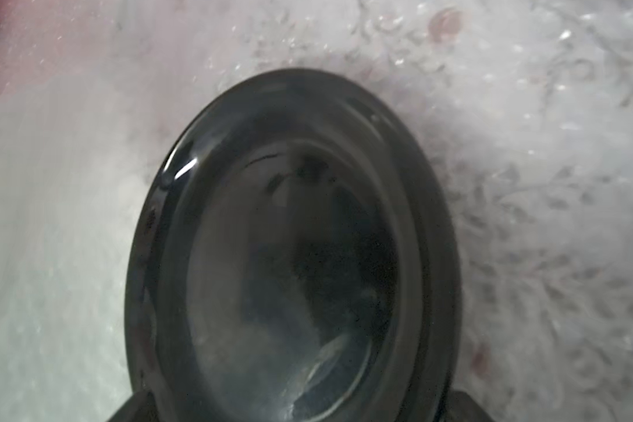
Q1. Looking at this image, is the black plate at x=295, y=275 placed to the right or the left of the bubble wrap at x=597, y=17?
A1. left

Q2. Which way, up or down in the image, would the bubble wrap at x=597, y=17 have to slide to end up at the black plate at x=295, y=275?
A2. down

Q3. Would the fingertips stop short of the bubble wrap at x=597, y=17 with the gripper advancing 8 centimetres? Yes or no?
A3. No

